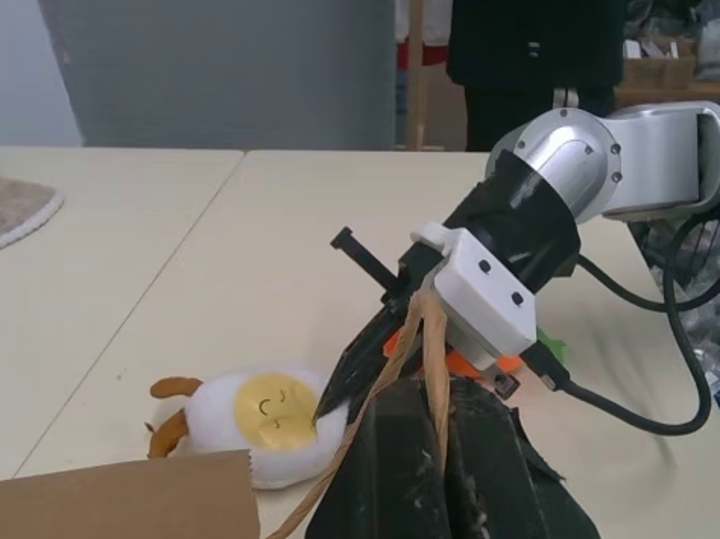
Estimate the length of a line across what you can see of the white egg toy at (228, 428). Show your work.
Physical size ≈ 9.9 cm
Edges: (157, 428), (344, 428)
Size in the image = 344 - 157 = 187 px
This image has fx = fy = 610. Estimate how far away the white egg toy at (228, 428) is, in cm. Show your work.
Distance = focal length · physical size / size in the image = 610 · 9.9 / 187 = 32.3 cm
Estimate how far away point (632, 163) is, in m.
0.298
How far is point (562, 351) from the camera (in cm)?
39.2
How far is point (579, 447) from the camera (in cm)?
33.0
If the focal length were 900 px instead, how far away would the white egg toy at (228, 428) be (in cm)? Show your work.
Distance = focal length · physical size / size in the image = 900 · 9.9 / 187 = 47.6 cm
